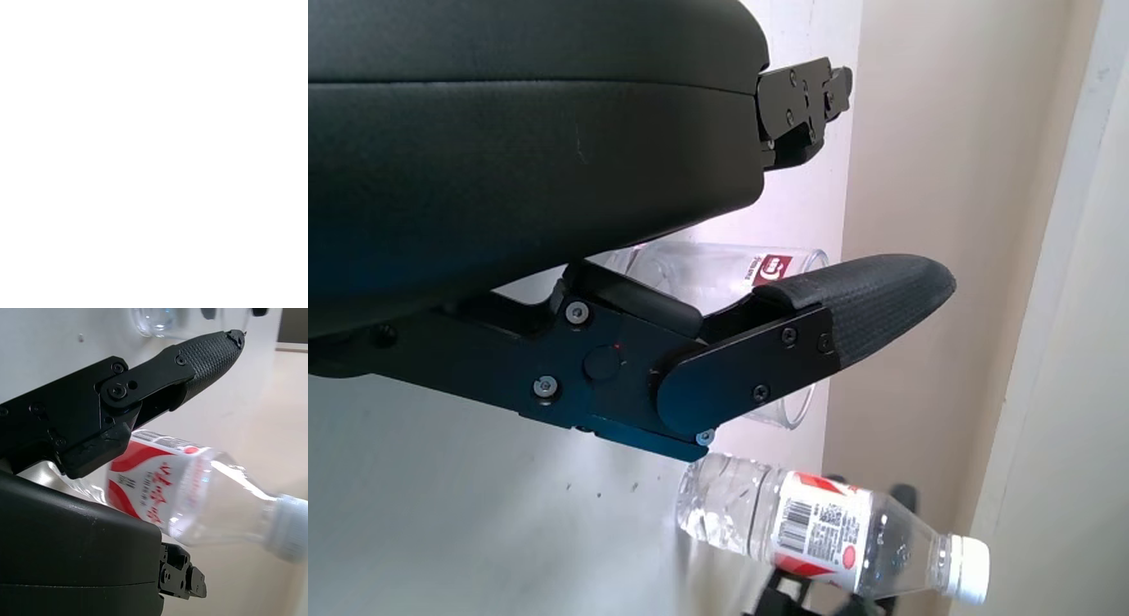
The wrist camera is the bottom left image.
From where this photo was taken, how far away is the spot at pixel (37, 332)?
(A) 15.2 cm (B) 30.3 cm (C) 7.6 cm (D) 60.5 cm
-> (A) 15.2 cm
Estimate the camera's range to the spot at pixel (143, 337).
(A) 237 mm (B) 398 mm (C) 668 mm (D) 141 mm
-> (A) 237 mm
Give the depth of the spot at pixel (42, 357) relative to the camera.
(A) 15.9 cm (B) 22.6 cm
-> (A) 15.9 cm
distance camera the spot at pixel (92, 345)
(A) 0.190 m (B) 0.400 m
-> (A) 0.190 m
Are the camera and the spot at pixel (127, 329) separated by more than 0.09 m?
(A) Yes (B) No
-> (A) Yes
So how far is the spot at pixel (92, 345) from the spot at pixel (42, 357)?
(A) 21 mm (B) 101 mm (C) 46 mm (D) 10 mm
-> (C) 46 mm
